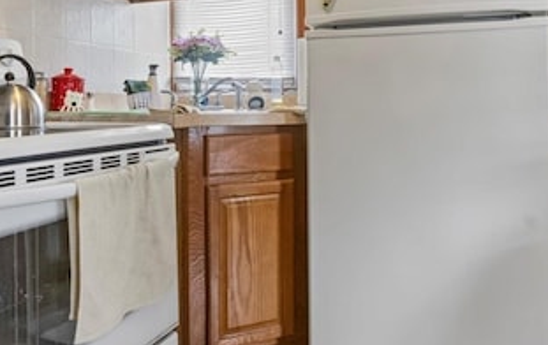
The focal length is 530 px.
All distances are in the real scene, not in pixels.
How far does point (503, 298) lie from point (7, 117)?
55.8 inches

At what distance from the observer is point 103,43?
224 cm

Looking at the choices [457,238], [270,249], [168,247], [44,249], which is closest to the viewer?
[44,249]

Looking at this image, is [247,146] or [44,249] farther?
[247,146]

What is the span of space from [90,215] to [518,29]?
1.20 meters

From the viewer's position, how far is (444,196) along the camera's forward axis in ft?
5.11

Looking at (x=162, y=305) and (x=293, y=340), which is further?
(x=293, y=340)

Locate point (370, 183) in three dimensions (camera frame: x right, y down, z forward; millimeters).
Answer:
(295, 29, 1633)

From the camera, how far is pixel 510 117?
1.47 meters

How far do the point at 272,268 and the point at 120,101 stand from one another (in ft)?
3.32

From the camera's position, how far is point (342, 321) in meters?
1.72

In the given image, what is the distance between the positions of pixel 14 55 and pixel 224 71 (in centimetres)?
131

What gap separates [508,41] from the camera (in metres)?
1.45

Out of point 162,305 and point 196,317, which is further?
point 196,317

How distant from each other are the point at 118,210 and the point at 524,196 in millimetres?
1082

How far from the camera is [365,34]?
1.59m

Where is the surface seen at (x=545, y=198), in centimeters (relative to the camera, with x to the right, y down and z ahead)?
(74, 6, 148)

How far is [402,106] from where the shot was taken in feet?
5.15

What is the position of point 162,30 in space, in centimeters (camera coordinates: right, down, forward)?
(-58, -74, 269)

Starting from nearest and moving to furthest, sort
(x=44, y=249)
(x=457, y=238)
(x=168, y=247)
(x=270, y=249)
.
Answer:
1. (x=44, y=249)
2. (x=168, y=247)
3. (x=457, y=238)
4. (x=270, y=249)

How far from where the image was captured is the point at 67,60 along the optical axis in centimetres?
204

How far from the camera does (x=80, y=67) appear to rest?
2105mm

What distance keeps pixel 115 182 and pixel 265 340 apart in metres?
1.00
